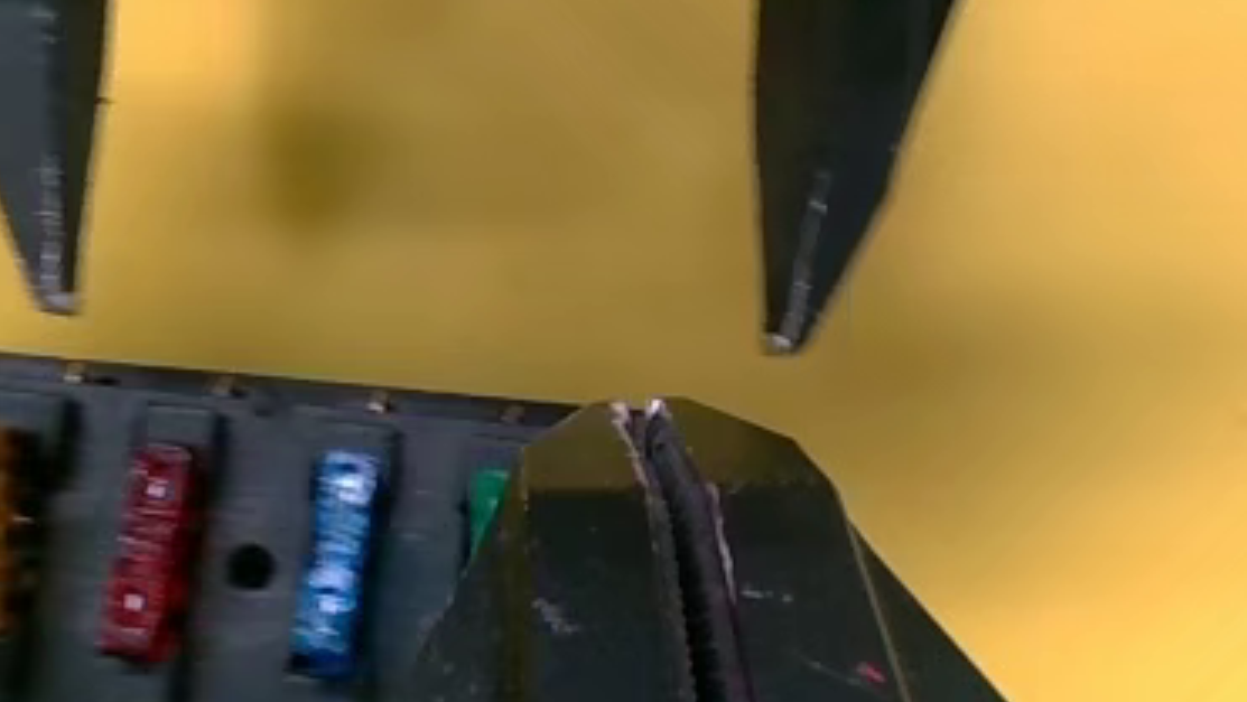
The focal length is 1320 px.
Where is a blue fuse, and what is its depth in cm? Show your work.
Position in the image: (347, 475)
Edges: (319, 679), (351, 450)
Size in the image = sqrt((351 - 319)^2 + (679 - 450)^2) = 231 px
Physical size ≈ 2.3 cm
Distance = focal length * physical size / size in the image = 1320 * 2.3 / 231 = 13.1 cm
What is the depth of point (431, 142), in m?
0.168
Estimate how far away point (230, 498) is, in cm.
13.6
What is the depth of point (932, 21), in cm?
12.7
